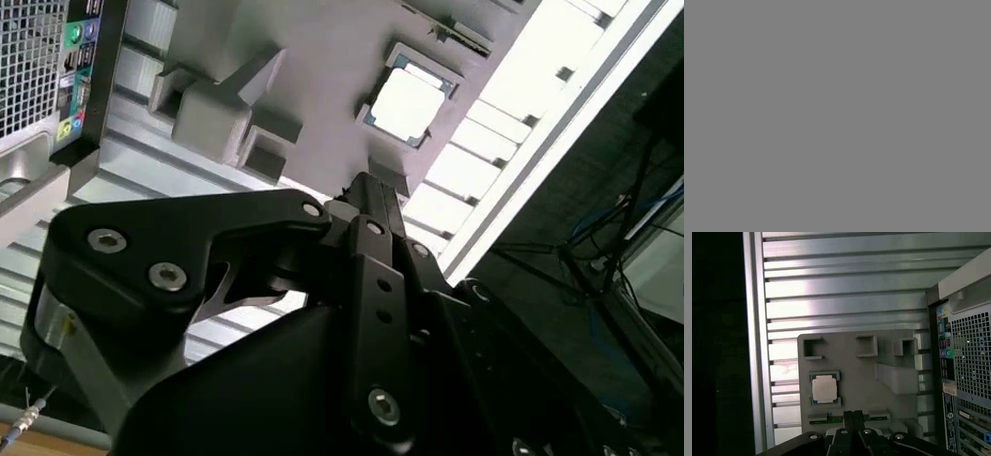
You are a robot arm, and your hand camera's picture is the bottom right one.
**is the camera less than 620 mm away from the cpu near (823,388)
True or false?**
true

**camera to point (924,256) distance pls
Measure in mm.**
approx. 280 mm

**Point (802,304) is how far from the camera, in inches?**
approx. 10.8 in

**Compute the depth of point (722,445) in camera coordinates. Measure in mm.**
approx. 1076 mm

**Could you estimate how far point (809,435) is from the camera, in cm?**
approx. 10.4 cm

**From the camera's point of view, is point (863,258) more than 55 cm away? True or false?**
false

